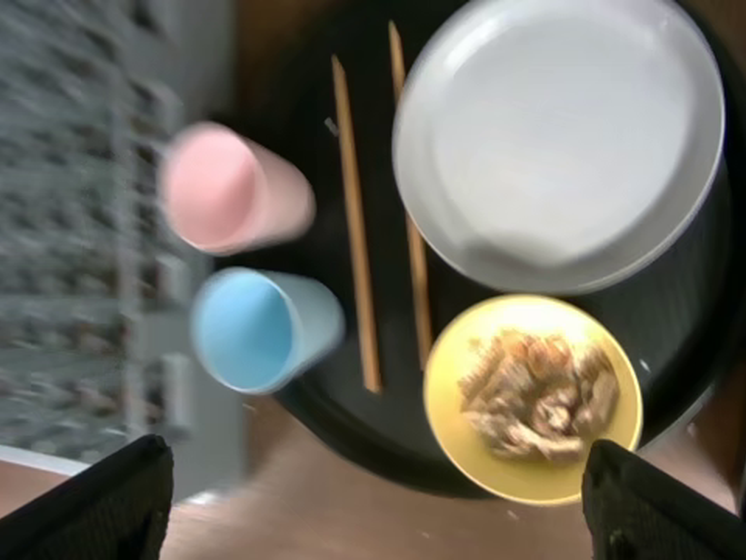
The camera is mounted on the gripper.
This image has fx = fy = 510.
### Would it be wrong to say the pink cup is in the right half of the picture?
yes

### To line up the gripper with the pink cup, which way, right or left, should the gripper be moved in the camera's view?
left

